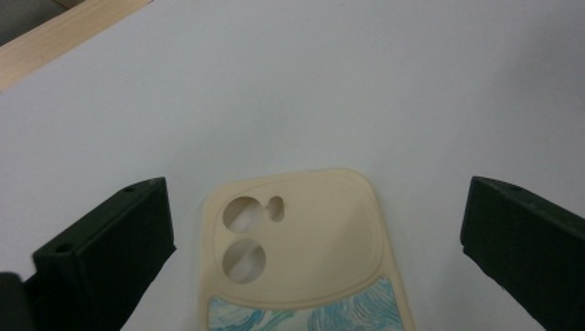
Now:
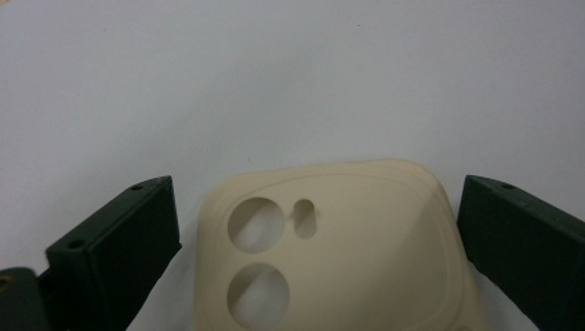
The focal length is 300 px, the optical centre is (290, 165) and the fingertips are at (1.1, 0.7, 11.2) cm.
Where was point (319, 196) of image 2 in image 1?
[287, 194]
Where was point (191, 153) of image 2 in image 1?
[196, 169]
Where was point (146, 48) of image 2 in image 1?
[160, 94]
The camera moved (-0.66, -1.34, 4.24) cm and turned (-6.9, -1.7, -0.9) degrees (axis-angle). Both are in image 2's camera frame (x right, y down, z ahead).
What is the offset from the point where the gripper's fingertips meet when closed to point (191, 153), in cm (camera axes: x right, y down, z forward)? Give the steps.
In image 1: (196, 169)
Lens distortion: small
With the camera's turn undone = (196, 169) rotated by (6.9, 1.7, 0.9) degrees = (205, 131)
Disparity in y = 131 - 153 = -22 px
Pixels from centre = 131 - 165 = -34 px
Depth = (focal length * move down - pixels from centre * move ahead) / disparity = (300 * (-1.34) - (-34) * 4.24) / (-22) = (-402 - (-144.16)) / (-22) = -257.84 / (-22) = 11.7 cm
Right of the camera = (x - centre x) * depth / focal length = (191 - 290) * 11.7 / 300 = -3.9 cm
Down from the camera = (y - centre y) * depth / focal length = (153 - 165) * 11.7 / 300 = -0.5 cm
Offset = (right, down, depth) - fingertips = (-3.9, -0.5, 11.7) - (1.1, 0.7, 11.2) = (-5.0, -1.2, 0.5) cm
Is that point where the fingertips would close? maybe
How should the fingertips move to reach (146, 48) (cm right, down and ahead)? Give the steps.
In image 1: (160, 94)
Lens distortion: small
With the camera's turn undone = (160, 94) rotated by (6.9, 1.7, 0.9) degrees = (167, 54)
Disparity in x = 167 - 146 = 21 px
Pixels from centre = 167 - 290 = -123 px
Depth = (focal length * move right - pixels from centre * move ahead) / disparity = (300 * (-0.66) - (-123) * 4.24) / 21 = (-198 - (-521.52)) / 21 = 323.52 / 21 = 15.4 cm
Right of the camera = (x - centre x) * depth / focal length = (146 - 290) * 15.4 / 300 = -7.4 cm
Down from the camera = (y - centre y) * depth / focal length = (48 - 165) * 15.4 / 300 = -6.0 cm
Offset = (right, down, depth) - fingertips = (-7.4, -6.0, 15.4) - (1.1, 0.7, 11.2) = (-8.5, -6.7, 4.2) cm
Is that point where the fingertips would close? no
